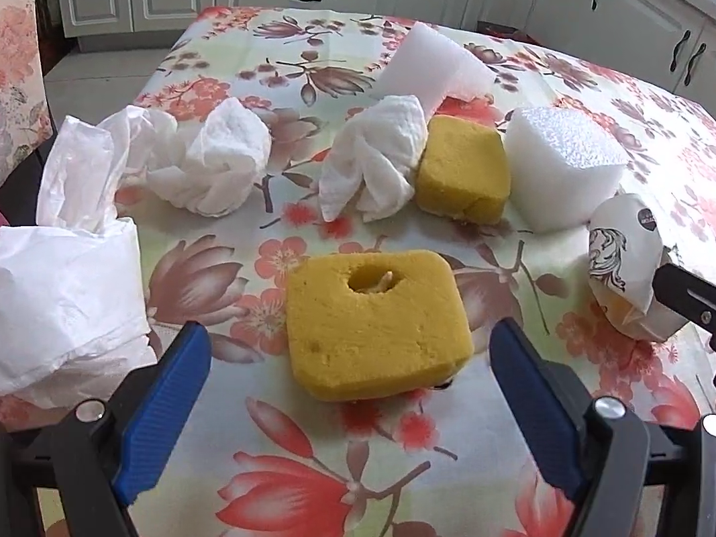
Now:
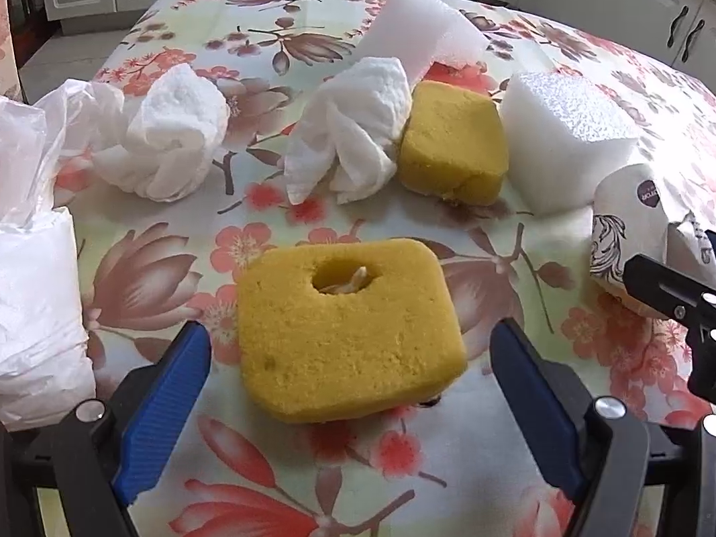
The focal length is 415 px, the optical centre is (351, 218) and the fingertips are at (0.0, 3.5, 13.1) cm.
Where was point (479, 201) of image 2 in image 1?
[485, 221]
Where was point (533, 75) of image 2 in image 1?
[533, 109]
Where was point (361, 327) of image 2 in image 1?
[389, 319]
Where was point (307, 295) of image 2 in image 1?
[344, 293]
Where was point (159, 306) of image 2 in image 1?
[210, 305]
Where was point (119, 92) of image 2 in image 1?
[173, 118]
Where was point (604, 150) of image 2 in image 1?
[594, 175]
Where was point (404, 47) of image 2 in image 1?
[419, 84]
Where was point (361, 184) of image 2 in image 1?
[384, 205]
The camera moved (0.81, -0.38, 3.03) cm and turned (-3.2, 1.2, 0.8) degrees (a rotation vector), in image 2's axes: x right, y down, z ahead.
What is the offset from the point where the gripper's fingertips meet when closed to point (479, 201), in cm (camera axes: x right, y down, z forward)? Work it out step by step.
Same point in image 1: (485, 221)
Lens distortion: small
Corrected for the turn = (485, 221) rotated by (3.2, -1.2, -0.8) degrees = (475, 196)
Disparity in y = 196 − 201 = -5 px, too small to triangulate
Depth by eye ≈ 19.1 cm
Right of the camera ≈ 6.1 cm
Down from the camera ≈ -0.8 cm
From the fingertips = (right, down, depth) − fingertips = (6.1, -0.8, 19.1) − (0.0, 3.5, 13.1) = (6.1, -4.3, 6.0) cm
Between the fingers? no
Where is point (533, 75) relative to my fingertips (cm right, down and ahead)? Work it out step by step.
Same point in image 1: (533, 109)
Lens distortion: too large to triangulate
Depth by eye ≈ 20.1 cm
Right of the camera ≈ 9.9 cm
Down from the camera ≈ -7.8 cm
From the fingertips = (right, down, depth) − fingertips = (9.9, -7.8, 20.1) − (0.0, 3.5, 13.1) = (9.9, -11.3, 7.0) cm
Between the fingers? no
